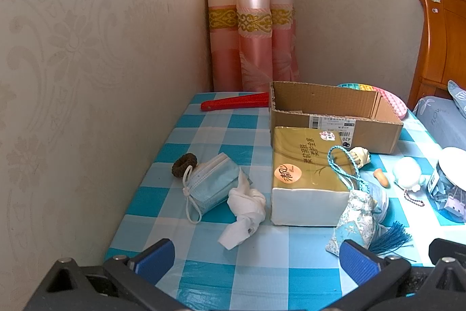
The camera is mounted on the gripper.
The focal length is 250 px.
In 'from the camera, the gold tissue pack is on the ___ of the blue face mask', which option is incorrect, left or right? Left.
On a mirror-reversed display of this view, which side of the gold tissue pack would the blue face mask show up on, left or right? Right.
